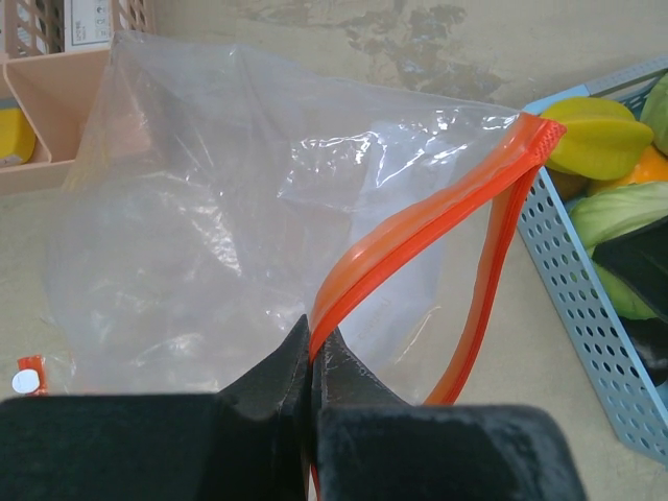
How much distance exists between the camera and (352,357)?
3.93 inches

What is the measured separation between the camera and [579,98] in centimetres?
29.5

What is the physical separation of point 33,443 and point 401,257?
0.306 feet

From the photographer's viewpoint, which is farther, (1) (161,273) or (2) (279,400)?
(1) (161,273)

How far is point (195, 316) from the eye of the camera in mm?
354

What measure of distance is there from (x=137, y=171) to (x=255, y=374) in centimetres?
34.1

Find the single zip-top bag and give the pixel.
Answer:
(209, 240)

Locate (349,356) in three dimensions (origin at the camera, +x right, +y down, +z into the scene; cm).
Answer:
(0.2, 2.5, 10.1)

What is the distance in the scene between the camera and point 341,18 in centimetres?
41.1

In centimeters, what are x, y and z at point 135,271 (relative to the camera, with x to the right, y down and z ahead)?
(-18.0, 1.6, 35.6)

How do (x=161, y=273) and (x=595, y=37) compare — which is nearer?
(x=161, y=273)

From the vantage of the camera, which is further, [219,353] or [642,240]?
[219,353]

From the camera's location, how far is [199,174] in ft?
1.236

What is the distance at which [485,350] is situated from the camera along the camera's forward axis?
0.351 m

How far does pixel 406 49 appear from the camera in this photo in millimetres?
405

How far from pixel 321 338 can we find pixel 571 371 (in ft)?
1.052

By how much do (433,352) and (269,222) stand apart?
187 millimetres

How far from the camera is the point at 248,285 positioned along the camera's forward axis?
364mm
